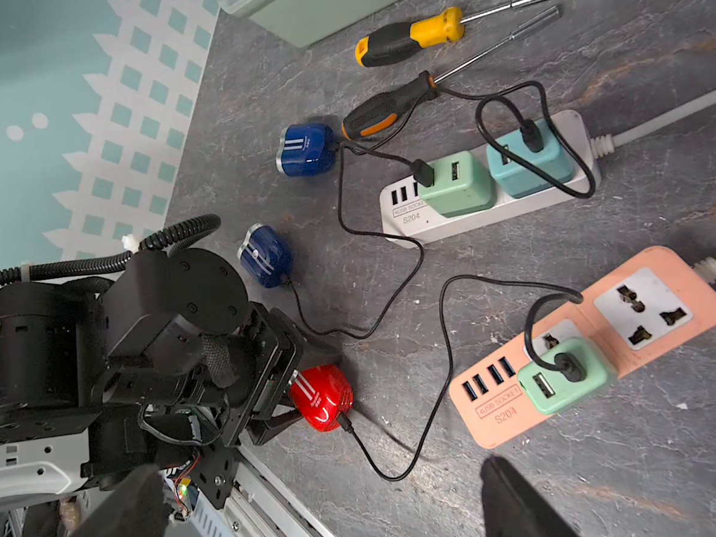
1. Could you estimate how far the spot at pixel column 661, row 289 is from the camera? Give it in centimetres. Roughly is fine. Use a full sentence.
From the lens, the spot at pixel column 661, row 289 is about 25cm away.
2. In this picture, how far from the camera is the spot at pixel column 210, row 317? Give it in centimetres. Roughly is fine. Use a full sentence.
The distance between the lens and the spot at pixel column 210, row 317 is 23cm.
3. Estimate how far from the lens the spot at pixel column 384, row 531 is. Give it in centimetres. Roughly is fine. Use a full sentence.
Along the camera's viewing axis, the spot at pixel column 384, row 531 is 35cm out.
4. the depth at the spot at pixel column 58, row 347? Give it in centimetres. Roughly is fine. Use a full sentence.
The distance from the camera to the spot at pixel column 58, row 347 is 22cm.
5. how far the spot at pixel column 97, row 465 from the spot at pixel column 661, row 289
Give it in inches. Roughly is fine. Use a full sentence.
Going straight from the spot at pixel column 97, row 465 to the spot at pixel column 661, row 289 covers 19in.
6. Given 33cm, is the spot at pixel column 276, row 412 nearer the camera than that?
No.
